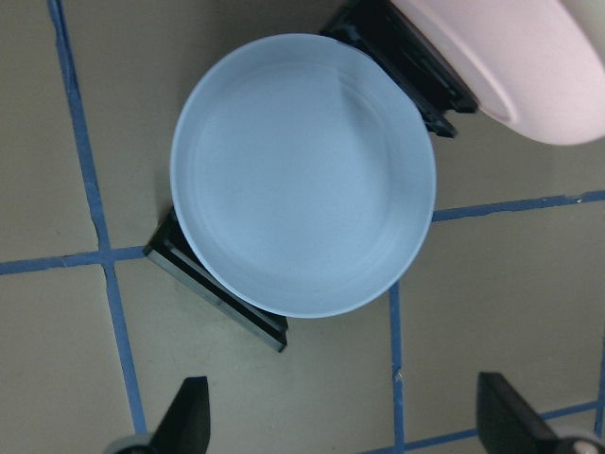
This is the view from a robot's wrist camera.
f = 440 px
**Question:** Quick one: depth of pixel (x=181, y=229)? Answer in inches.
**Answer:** 12.2

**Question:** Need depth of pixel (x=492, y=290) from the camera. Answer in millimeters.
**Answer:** 441

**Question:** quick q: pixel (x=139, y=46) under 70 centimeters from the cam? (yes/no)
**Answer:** Yes.

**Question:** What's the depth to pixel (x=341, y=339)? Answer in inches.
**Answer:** 16.6

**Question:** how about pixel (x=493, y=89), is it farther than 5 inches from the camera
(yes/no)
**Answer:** Yes.

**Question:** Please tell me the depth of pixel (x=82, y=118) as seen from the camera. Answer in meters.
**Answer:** 0.322

